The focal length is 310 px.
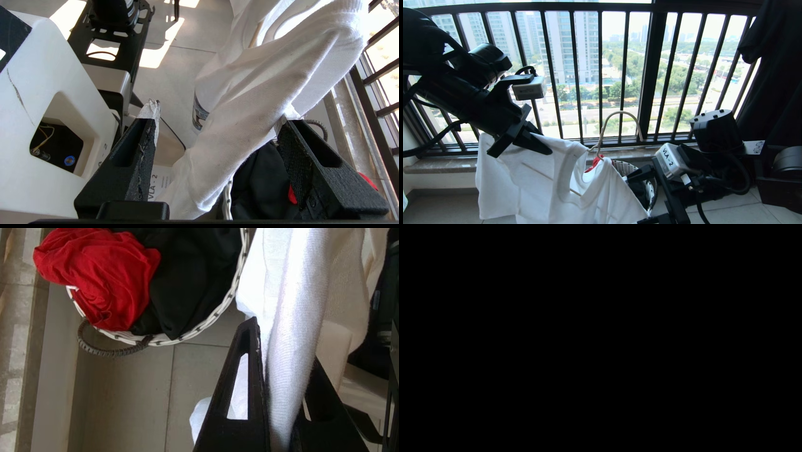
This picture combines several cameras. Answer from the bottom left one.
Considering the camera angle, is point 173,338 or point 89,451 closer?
point 173,338

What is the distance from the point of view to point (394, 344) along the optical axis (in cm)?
44.4

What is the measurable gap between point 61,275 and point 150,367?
1.388 feet

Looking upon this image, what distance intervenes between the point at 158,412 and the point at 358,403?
0.570m

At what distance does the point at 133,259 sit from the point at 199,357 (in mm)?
426

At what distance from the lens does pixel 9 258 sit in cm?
74.0

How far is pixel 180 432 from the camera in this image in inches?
37.17

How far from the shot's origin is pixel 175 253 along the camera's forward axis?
2.059ft

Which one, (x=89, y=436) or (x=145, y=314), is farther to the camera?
(x=89, y=436)

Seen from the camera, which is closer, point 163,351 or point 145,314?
point 145,314

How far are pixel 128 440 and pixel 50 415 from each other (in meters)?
0.242

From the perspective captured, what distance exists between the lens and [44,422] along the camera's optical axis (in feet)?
2.639

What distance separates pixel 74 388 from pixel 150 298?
421 mm

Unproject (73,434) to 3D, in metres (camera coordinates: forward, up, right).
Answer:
(0.928, -0.268, -0.350)

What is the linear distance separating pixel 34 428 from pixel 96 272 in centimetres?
41.8

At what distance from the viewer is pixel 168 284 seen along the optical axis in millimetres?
614

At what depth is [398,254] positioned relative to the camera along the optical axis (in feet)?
1.674

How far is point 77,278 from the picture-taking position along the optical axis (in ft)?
1.988

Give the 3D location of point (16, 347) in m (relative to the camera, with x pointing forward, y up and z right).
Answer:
(0.732, -0.015, -0.396)

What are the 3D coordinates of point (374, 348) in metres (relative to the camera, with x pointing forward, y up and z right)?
(0.583, -0.018, 0.351)

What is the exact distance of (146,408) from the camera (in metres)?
0.959
